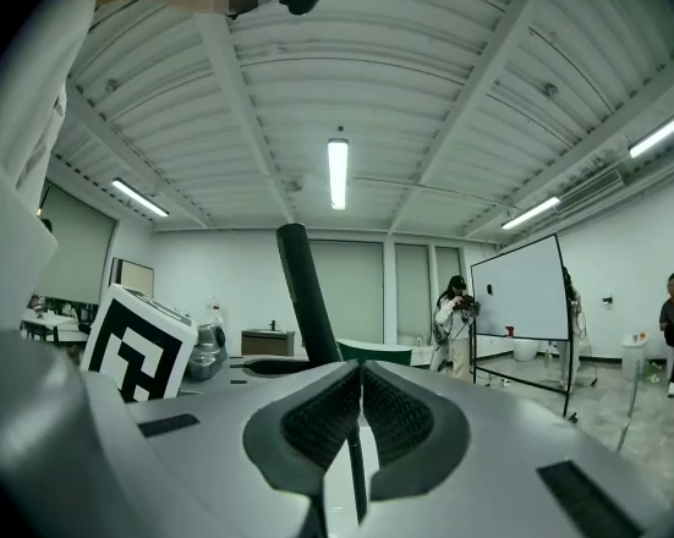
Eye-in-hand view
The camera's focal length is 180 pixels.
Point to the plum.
No plum in view, so I can't say.
Give me the range from the camera to the whiteboard. [m]
The depth is 1.95 meters.
